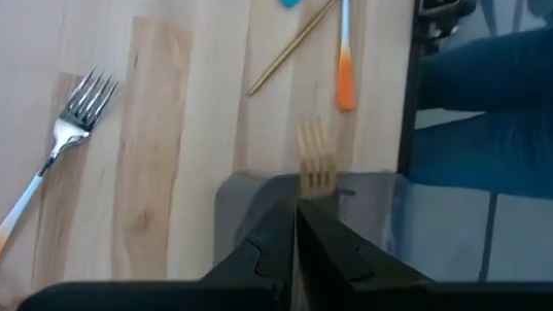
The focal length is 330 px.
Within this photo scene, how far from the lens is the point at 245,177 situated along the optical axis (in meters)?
0.25

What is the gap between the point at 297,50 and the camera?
29.5 cm

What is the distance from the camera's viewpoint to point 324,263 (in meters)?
0.07

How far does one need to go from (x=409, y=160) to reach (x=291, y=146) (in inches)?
5.94

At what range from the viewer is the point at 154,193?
0.24 m

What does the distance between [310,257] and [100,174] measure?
0.19 m

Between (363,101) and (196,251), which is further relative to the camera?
(363,101)

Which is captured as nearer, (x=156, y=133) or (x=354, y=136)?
(x=156, y=133)

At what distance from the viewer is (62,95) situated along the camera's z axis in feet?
0.70

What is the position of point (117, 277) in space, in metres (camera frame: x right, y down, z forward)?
(-0.115, 0.088, 0.236)

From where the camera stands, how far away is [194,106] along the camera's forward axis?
0.836 feet

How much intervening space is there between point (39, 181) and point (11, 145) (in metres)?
0.03

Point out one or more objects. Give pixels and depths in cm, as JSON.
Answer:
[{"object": "gold fork", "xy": [315, 159], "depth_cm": 21.1}]

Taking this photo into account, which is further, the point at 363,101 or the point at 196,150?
the point at 363,101

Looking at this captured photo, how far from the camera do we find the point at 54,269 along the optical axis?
21.7 cm

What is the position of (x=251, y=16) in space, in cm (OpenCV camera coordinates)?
(-2.1, -11.4, 27.2)

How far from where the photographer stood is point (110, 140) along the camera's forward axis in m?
0.23

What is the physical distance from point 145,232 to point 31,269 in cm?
7.3
